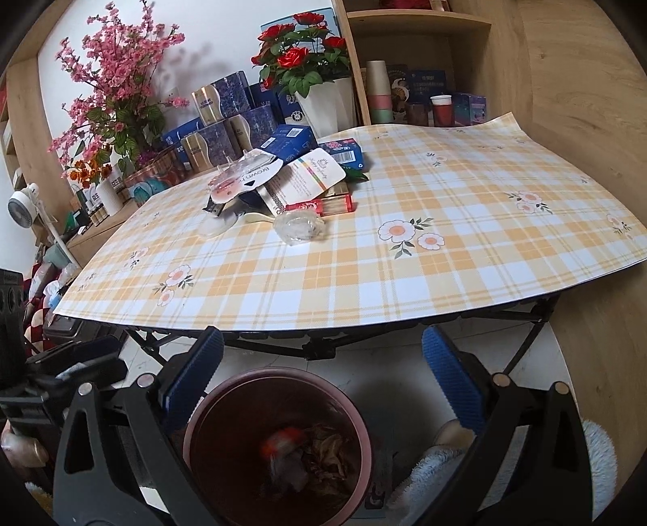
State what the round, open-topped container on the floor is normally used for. Holding trash
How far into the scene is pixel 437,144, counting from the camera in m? 0.44
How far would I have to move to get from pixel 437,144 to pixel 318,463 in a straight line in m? 0.67
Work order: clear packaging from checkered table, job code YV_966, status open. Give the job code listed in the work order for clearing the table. The job code is YV_966.
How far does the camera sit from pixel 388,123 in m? 0.59
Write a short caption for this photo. Cluttered table with flowers and boxes
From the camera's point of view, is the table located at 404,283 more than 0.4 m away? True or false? false
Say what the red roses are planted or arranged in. A white pot
